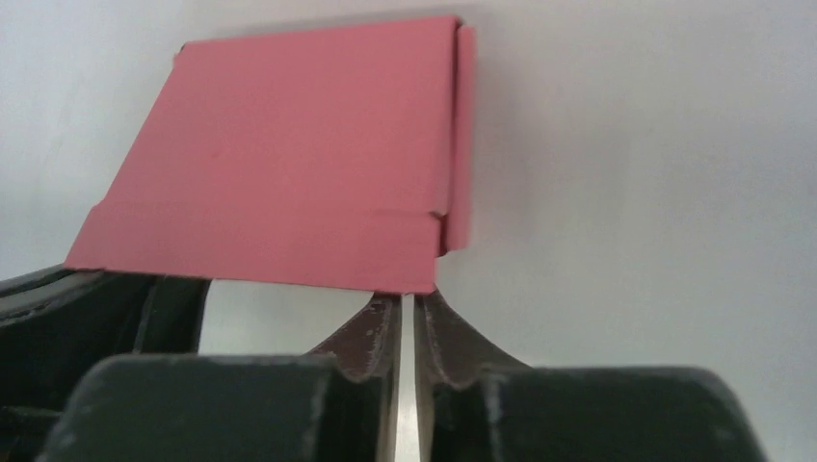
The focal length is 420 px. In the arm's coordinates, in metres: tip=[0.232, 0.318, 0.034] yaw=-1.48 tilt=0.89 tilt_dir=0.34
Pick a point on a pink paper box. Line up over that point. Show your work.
Pink paper box: pixel (293, 180)
Where the gripper would land: (428, 267)
Error right in the image ≈ -0.034 m
Error up in the image ≈ 0.034 m
Image right, in the arm's axes = (cos(yaw), sin(yaw)) = (cos(-1.48), sin(-1.48)) = (0.091, -0.996)
Image up, in the arm's axes = (-sin(yaw), cos(yaw)) = (0.996, 0.091)
Move = error right × image right + error up × image up = -0.034 × (0.091, -0.996) + 0.034 × (0.996, 0.091) = (0.031, 0.037) m
Target = tip + move = (0.232, 0.318) + (0.031, 0.037) = (0.263, 0.355) m
Length of the move = √(0.031² + 0.037²) = 0.048 m
Lined up already (within 0.02 m)? 0.048 ≥ 0.02, so no
